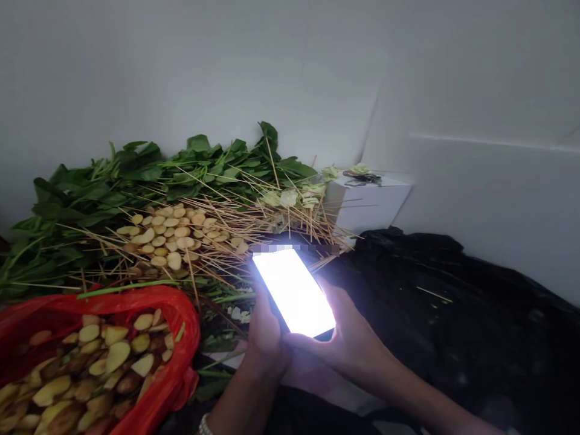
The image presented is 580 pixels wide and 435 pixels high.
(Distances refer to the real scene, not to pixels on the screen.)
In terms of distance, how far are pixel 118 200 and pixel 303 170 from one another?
489mm

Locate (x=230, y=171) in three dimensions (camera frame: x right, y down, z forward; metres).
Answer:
(-0.155, -0.158, 0.481)

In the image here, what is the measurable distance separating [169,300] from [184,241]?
0.146 meters

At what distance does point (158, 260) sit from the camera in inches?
13.14

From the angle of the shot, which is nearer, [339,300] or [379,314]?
[339,300]

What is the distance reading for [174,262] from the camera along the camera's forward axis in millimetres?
349

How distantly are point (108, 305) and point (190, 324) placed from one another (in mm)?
141

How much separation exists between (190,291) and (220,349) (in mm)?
132

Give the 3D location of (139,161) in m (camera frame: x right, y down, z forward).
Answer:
(-0.345, -0.172, 0.396)

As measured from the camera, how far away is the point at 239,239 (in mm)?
424

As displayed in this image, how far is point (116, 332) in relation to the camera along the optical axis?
24.9 cm

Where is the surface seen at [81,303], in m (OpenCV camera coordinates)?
(-0.328, 0.180, 0.254)

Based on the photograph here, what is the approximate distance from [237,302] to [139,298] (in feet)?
0.544

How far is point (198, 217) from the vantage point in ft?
1.337

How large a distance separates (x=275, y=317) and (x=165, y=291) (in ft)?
0.644

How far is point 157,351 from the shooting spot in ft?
0.812

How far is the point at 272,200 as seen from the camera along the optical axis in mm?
568

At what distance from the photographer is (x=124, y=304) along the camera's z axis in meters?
0.260

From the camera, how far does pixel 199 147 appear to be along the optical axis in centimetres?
49.5
